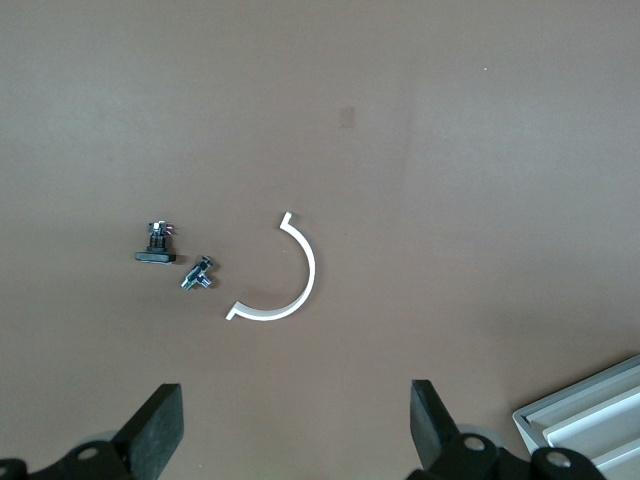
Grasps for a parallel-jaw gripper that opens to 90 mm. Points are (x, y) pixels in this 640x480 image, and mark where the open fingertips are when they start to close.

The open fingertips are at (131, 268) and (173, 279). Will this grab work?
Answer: No

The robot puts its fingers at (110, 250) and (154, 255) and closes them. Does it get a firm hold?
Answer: No

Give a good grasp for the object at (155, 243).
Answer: [[147, 219], [175, 265]]

